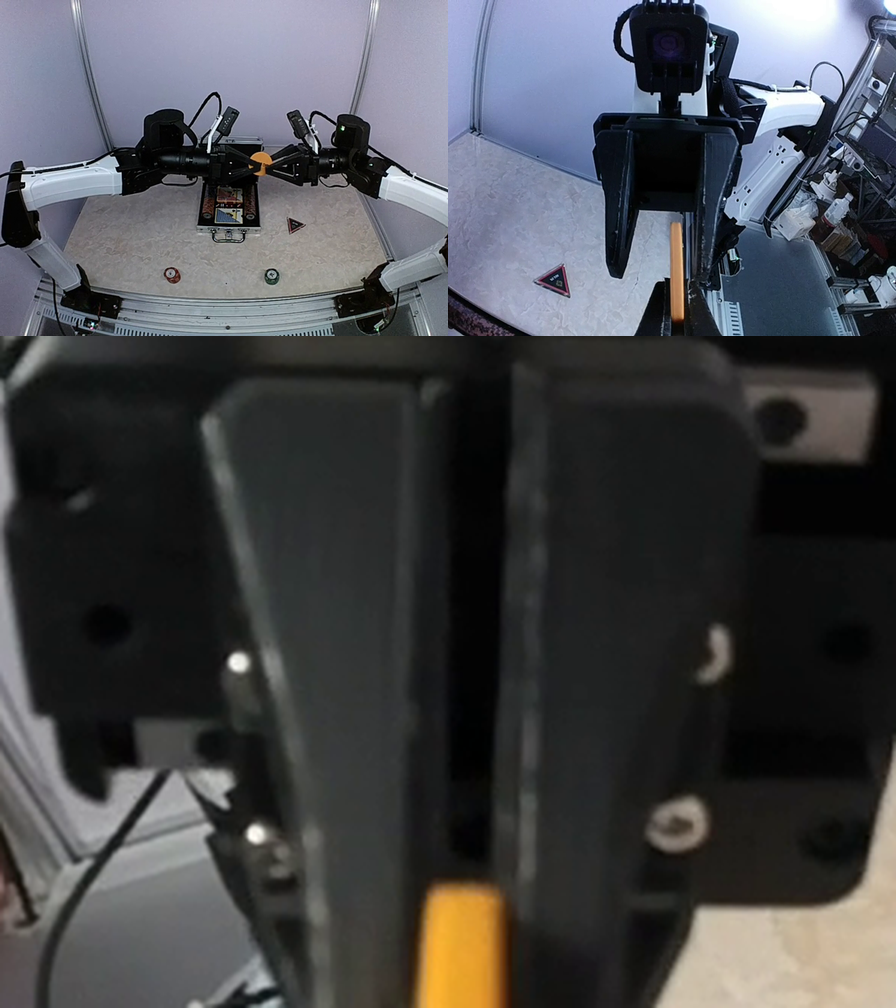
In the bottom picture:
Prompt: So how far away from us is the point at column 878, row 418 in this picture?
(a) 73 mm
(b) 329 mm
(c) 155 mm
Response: c

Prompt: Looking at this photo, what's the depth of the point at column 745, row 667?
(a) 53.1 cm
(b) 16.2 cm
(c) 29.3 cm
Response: b

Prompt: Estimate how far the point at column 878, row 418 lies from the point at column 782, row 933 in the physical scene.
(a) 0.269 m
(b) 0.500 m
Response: b

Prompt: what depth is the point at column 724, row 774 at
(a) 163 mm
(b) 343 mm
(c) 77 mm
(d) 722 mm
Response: a

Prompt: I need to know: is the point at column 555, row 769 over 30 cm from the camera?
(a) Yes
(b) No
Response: b

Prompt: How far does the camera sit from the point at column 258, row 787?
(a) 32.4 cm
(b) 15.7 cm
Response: b

